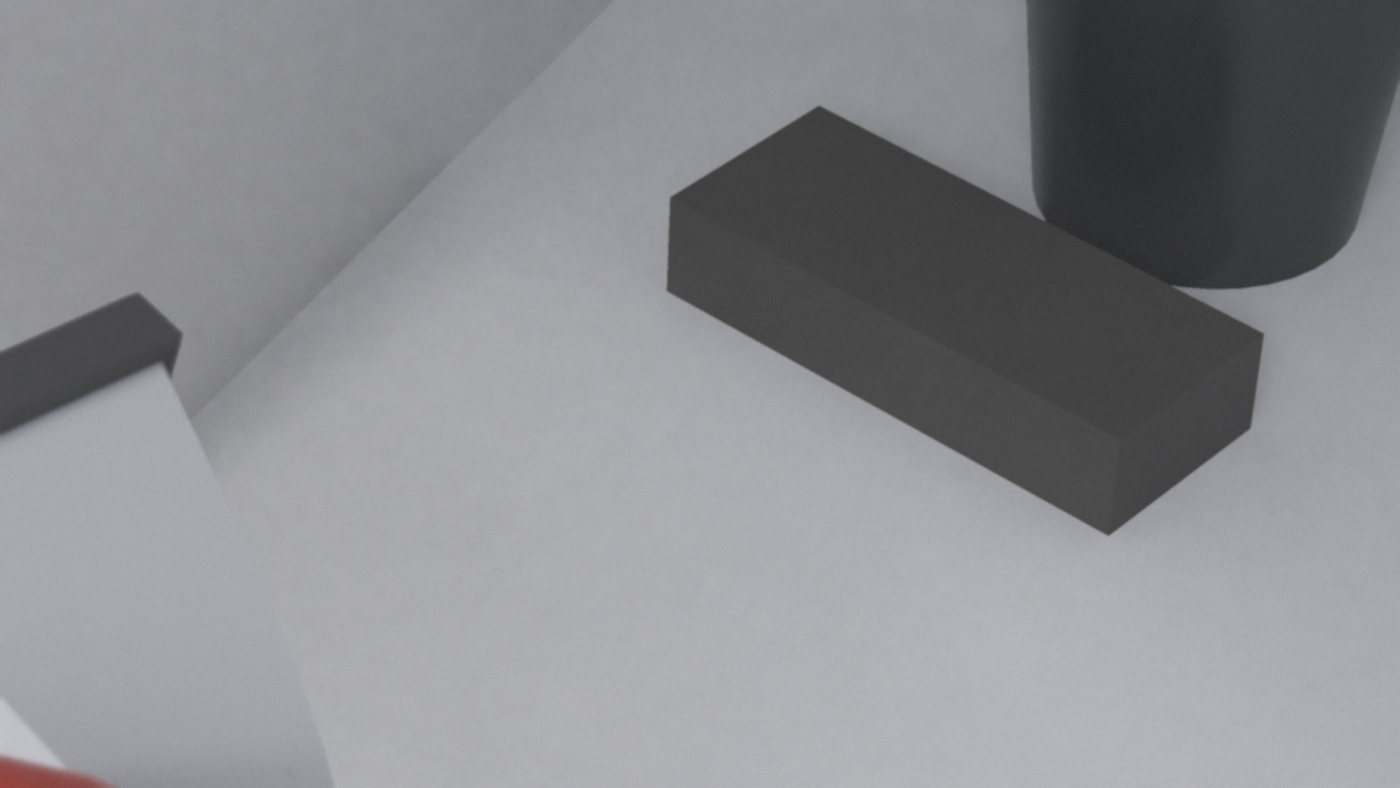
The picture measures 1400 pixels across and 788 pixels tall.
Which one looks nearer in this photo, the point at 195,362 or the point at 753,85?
the point at 195,362

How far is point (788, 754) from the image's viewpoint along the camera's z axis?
0.63 m

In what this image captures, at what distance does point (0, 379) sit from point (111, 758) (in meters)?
0.03

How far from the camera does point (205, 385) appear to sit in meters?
0.69

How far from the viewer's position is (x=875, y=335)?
69.2 cm

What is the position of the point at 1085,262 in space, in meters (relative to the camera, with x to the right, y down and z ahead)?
(0.063, -0.021, 0.701)

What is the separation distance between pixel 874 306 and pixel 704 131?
0.275ft

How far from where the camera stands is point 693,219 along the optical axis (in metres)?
0.71

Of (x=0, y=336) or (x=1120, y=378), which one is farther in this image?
(x=1120, y=378)

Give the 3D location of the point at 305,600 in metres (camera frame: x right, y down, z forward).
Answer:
(-0.060, 0.032, 0.657)

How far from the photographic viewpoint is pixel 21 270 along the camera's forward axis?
627 mm

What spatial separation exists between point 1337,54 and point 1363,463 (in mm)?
67

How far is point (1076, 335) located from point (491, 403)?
0.312 ft

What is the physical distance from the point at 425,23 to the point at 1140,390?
0.14 meters

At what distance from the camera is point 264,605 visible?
30.4 cm

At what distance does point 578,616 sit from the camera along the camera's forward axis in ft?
2.15

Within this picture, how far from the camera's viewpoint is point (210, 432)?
689mm

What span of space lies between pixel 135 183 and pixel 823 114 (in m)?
0.14

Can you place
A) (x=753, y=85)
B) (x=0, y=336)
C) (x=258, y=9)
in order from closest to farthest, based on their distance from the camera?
(x=0, y=336)
(x=258, y=9)
(x=753, y=85)

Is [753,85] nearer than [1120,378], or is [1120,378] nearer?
[1120,378]

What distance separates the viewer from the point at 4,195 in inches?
24.24

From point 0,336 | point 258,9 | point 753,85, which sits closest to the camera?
point 0,336

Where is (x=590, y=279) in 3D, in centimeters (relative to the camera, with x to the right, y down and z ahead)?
(-1.8, -1.9, 72.5)
